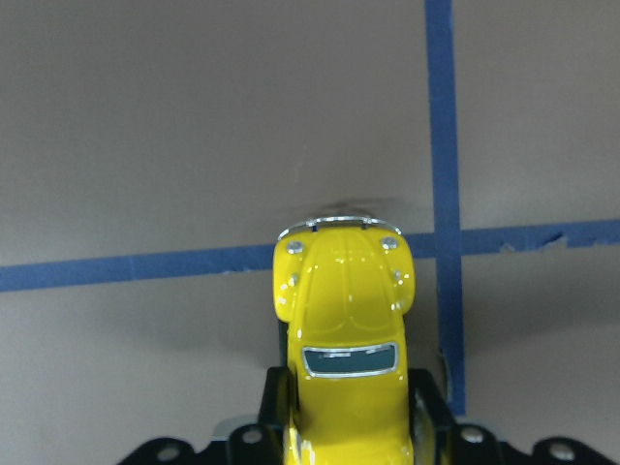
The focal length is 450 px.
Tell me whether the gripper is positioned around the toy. Yes, the gripper's black fingers are on either side of the toy.
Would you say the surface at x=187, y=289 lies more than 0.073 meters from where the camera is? Yes
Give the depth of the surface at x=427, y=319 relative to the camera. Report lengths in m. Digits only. 0.182
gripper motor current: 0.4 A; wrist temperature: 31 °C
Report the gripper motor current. 0.4 A
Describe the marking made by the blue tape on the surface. Crossing straight lines
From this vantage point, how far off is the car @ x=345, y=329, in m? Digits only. 0.137
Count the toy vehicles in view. One toy vehicle
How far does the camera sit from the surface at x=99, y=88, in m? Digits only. 0.164
